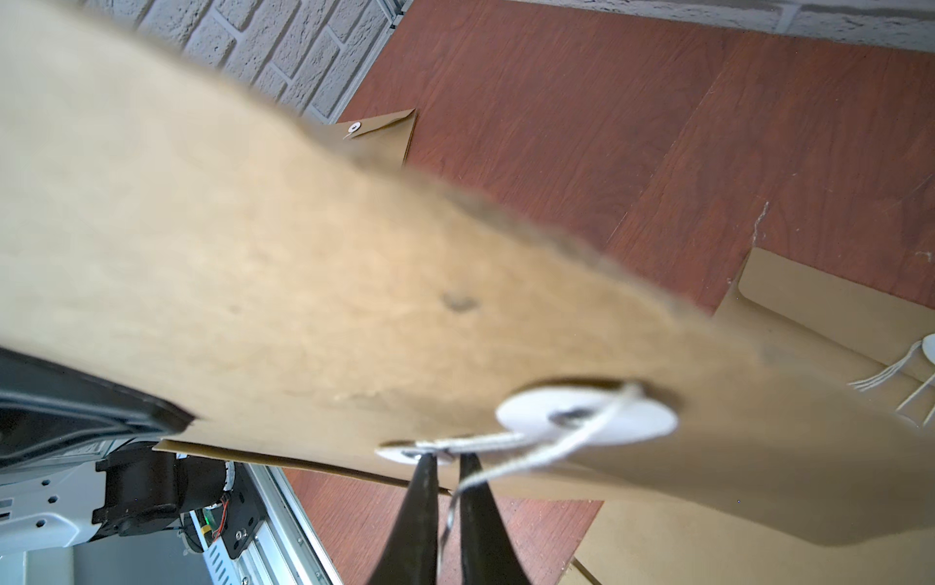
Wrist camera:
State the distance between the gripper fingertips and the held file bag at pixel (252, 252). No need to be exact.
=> 0.08 m.
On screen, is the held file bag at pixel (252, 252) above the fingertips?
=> Yes.
